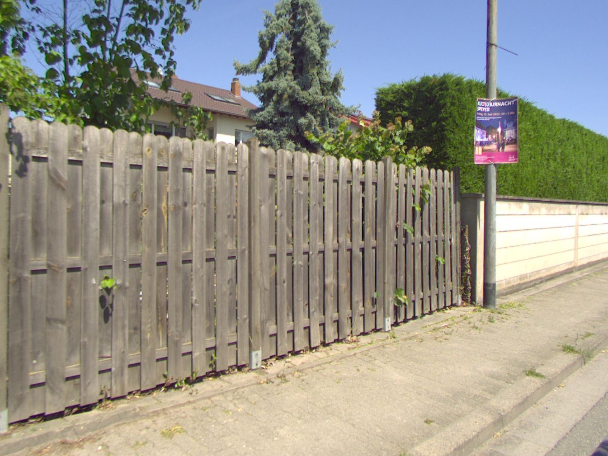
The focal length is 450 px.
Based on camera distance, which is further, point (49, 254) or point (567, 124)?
point (567, 124)

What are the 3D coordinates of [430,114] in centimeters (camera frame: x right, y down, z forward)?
(226, -197, 817)

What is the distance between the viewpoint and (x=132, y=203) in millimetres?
3119

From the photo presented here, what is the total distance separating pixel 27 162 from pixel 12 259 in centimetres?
57

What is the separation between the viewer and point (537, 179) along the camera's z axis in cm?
1083

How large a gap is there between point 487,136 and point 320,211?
124 inches

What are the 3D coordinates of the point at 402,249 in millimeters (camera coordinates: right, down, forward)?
(1136, 241, 5391)

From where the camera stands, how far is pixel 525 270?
8091 mm

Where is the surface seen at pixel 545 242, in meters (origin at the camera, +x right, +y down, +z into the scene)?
(4.51, 0.25, 8.85)

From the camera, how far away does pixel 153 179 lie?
10.5 ft

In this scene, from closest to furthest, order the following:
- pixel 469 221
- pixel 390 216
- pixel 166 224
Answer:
pixel 166 224
pixel 390 216
pixel 469 221

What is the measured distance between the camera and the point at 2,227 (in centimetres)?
252

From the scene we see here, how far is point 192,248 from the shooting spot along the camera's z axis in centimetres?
344

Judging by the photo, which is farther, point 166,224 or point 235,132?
point 235,132

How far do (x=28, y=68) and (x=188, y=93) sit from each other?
1407 mm

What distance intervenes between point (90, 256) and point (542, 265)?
27.0 feet

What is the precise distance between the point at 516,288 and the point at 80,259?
23.1 ft

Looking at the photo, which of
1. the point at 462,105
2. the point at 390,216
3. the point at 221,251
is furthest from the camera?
the point at 462,105

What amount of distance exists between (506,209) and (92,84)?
6.35 meters

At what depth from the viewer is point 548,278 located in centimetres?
900

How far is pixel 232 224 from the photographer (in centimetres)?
372

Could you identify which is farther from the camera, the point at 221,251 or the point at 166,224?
the point at 221,251

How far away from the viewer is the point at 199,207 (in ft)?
11.4
